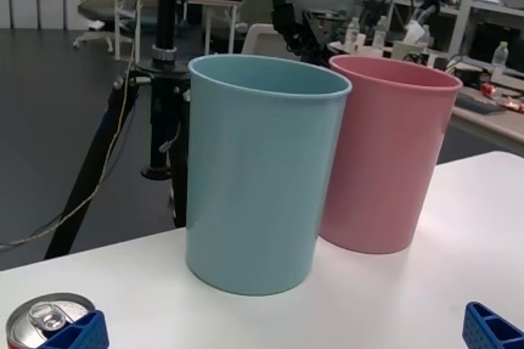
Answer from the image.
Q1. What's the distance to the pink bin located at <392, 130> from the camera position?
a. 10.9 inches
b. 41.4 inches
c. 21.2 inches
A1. c

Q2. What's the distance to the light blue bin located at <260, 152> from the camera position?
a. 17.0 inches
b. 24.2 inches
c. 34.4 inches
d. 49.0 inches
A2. a

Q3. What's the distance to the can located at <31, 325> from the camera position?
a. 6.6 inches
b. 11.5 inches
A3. b

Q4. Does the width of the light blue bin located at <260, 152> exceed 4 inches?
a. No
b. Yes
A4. b

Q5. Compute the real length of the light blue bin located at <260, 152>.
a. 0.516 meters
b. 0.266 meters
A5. b

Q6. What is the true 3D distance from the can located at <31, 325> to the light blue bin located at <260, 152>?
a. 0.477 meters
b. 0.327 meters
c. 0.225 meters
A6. c

